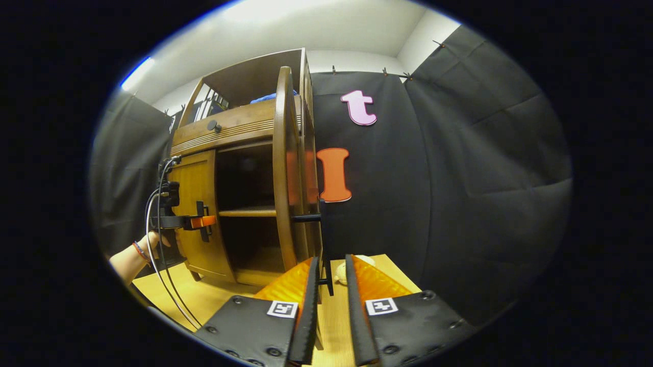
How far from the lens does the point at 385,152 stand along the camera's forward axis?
875mm

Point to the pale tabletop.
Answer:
(204, 295)

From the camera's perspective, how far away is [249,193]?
768 mm

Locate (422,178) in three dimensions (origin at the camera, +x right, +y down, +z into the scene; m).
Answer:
(0.553, -0.062, 0.840)

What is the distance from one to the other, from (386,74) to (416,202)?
3.704 ft

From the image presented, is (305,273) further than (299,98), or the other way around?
(299,98)

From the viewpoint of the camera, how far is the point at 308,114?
56.9 cm

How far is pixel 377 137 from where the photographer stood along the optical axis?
0.882 metres

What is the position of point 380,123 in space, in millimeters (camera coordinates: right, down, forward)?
(325, -447, 889)

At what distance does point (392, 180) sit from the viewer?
865mm

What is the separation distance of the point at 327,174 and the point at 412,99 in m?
0.886

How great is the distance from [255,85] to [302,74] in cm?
47.3

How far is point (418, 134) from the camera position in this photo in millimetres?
859

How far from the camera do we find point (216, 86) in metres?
0.619

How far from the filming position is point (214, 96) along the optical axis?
0.681 m

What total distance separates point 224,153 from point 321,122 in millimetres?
611

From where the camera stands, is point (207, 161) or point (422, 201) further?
point (422, 201)
